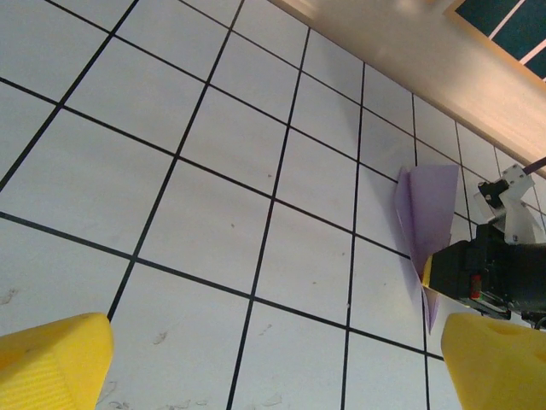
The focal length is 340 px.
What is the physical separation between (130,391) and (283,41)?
42.1cm

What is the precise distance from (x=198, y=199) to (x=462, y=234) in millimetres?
365

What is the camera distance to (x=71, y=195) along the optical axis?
0.249 meters

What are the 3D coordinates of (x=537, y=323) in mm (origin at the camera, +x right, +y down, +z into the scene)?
(234, 102, 294)

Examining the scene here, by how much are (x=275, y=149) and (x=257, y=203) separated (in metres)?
0.071

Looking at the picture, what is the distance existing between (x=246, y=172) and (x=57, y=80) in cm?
17.9

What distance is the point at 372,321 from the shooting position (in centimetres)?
32.8

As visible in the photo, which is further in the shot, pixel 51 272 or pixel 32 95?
pixel 32 95

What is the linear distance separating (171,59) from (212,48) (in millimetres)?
57

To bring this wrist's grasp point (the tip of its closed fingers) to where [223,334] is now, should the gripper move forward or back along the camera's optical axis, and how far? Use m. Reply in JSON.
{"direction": "forward", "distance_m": 0.165}

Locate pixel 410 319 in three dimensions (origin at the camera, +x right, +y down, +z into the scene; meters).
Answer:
(0.146, 0.118, 0.353)

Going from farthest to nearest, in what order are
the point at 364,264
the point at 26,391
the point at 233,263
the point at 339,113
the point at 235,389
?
the point at 339,113
the point at 364,264
the point at 233,263
the point at 235,389
the point at 26,391

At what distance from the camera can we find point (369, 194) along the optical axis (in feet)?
1.315

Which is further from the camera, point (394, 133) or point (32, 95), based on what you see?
point (394, 133)

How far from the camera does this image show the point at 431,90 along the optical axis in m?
0.567

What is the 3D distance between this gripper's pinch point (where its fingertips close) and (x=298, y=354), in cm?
20.8

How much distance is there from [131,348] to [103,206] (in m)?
0.106

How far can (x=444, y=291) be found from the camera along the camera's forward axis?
318mm

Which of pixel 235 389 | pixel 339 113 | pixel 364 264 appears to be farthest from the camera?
pixel 339 113

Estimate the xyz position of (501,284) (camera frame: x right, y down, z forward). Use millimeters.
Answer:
(194, 65, 281)

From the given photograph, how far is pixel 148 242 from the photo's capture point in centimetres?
26.1

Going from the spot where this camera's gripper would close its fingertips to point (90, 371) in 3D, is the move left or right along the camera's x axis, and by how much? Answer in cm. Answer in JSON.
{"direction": "left", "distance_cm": 4.7}

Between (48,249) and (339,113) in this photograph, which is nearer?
(48,249)

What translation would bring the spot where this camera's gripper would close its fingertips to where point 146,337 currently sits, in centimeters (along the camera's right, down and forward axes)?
(-8.9, 5.7, 14.0)

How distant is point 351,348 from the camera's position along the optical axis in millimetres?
305

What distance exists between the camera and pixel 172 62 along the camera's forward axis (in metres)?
0.344

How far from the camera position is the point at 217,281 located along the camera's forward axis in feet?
0.898
